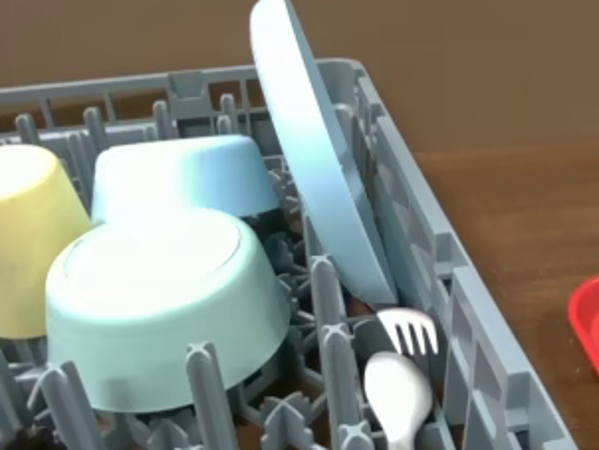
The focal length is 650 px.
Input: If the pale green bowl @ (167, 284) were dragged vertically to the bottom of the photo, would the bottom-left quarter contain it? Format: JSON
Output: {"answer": "yes"}
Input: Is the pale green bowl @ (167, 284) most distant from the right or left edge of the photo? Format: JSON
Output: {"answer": "right"}
